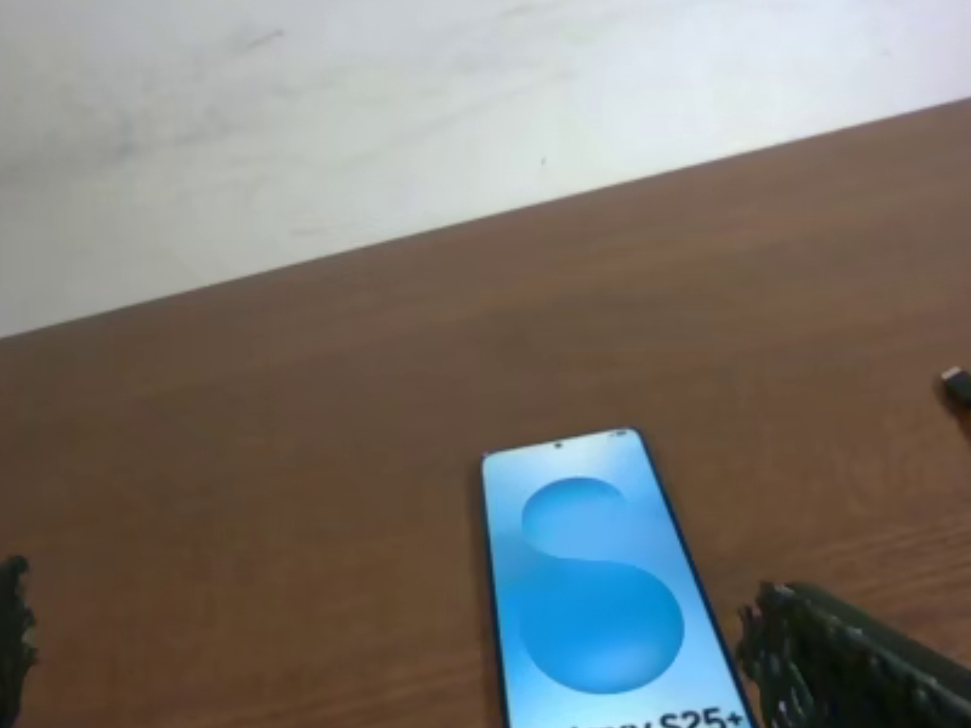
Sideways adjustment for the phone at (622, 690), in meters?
From here, 0.071 m to the right.
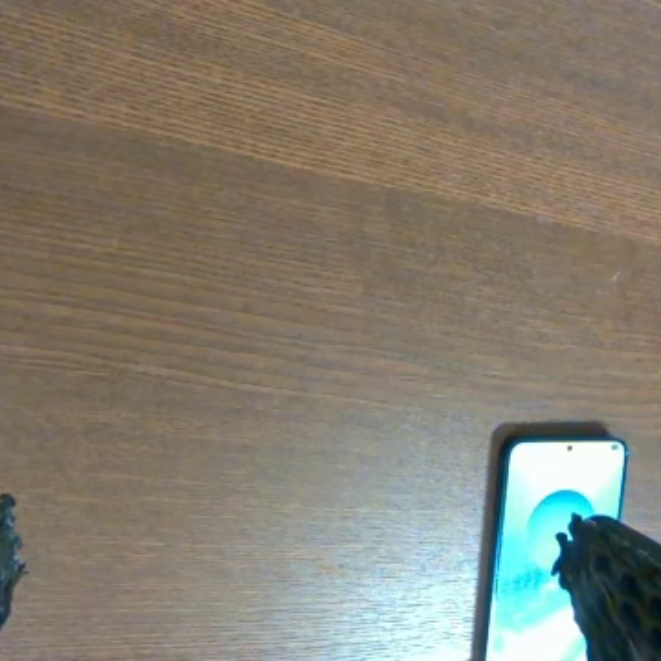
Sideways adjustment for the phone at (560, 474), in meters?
From here, 0.138 m to the right.
